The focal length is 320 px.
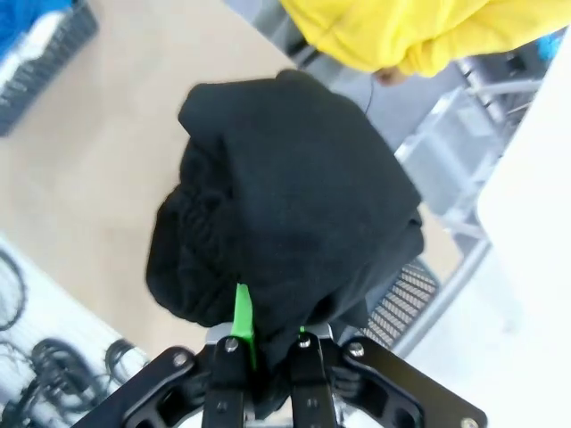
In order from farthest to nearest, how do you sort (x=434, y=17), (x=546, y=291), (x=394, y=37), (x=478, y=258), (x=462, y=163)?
(x=478, y=258), (x=462, y=163), (x=546, y=291), (x=394, y=37), (x=434, y=17)

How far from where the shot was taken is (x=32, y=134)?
44.2 cm

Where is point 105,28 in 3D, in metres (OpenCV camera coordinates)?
(-0.322, -0.349, 0.441)

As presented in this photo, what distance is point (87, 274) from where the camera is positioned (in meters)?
0.512

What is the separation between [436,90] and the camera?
158.6cm

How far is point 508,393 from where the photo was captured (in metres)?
1.071

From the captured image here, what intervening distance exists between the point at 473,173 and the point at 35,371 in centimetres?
220.9

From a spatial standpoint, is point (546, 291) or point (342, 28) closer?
point (342, 28)

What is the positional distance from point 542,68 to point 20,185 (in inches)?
88.42

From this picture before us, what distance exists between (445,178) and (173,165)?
5.172 feet

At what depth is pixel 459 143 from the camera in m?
1.653

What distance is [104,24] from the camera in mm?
439

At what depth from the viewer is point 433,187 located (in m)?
1.653

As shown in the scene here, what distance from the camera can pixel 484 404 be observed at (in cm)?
113.3

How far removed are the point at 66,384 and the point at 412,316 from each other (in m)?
0.847

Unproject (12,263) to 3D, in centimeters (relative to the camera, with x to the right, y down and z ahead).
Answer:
(-66.4, 9.9, 58.3)

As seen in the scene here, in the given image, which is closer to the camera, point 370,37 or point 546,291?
point 370,37
